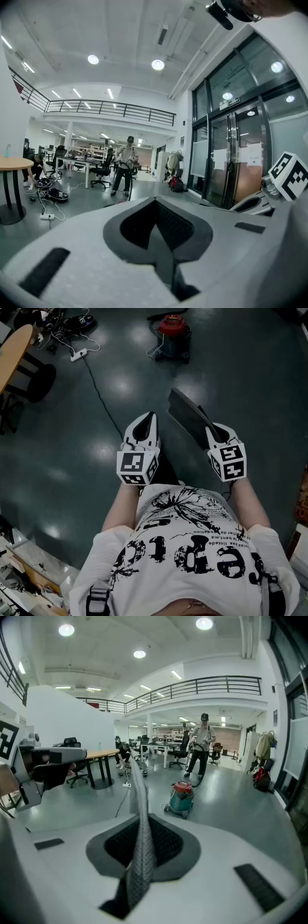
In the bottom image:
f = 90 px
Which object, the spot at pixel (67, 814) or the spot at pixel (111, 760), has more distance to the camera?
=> The spot at pixel (111, 760)
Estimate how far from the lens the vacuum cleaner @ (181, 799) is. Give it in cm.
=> About 106 cm
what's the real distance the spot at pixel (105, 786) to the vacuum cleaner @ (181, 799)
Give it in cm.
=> About 162 cm
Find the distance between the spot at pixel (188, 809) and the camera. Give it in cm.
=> About 117 cm
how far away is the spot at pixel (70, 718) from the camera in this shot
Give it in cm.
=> About 227 cm
